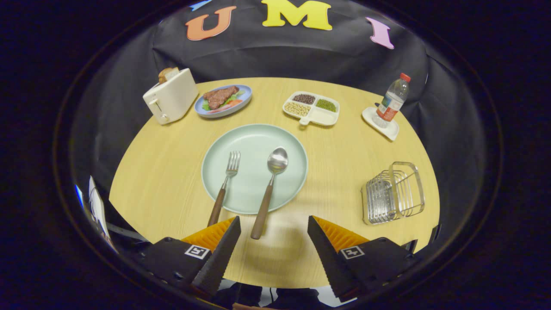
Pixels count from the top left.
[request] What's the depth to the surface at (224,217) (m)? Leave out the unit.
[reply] 0.215
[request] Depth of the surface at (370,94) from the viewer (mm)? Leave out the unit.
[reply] 521
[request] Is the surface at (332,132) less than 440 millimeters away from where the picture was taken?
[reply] yes
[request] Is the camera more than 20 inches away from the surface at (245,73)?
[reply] yes
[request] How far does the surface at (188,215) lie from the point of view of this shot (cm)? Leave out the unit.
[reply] 20.7
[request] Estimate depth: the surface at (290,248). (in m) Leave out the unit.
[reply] 0.183
